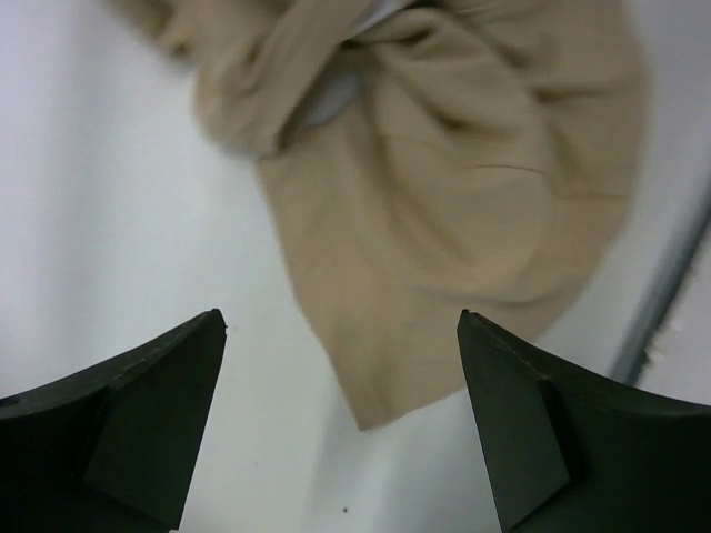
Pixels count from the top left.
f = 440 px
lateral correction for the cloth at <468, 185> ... Right
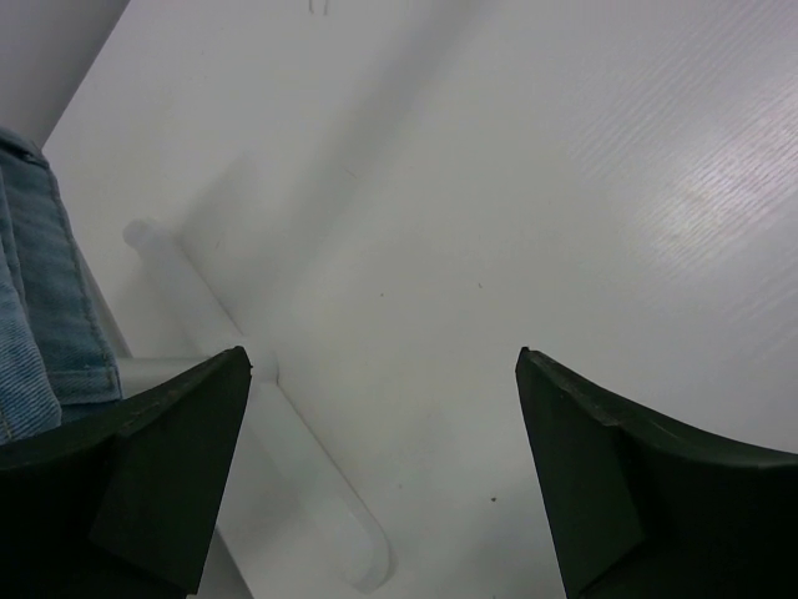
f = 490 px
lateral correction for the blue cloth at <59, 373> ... Left
